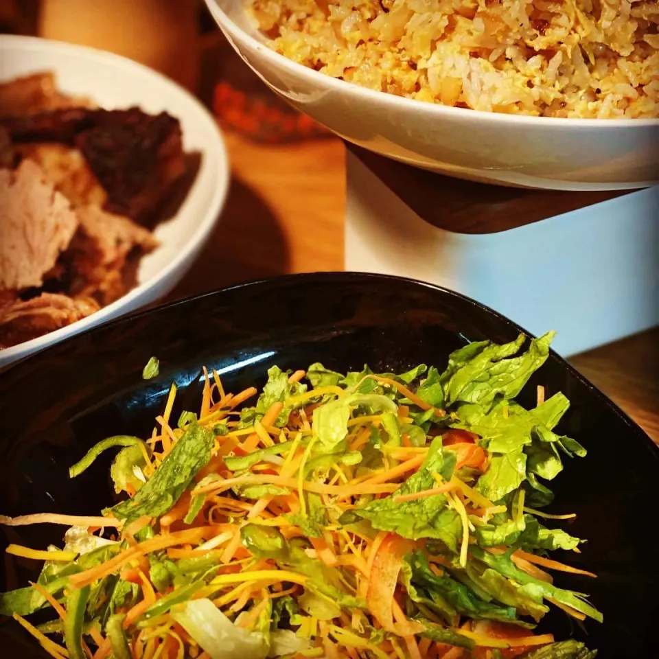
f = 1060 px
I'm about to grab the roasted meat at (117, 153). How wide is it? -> 5.3 centimeters
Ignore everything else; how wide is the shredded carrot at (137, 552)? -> 0.3 centimeters
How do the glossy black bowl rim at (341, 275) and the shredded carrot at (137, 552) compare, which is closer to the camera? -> The shredded carrot
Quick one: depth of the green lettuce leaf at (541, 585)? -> 33.2 centimeters
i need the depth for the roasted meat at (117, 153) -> 53.1 centimeters
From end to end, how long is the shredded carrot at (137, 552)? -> 4.7 centimeters
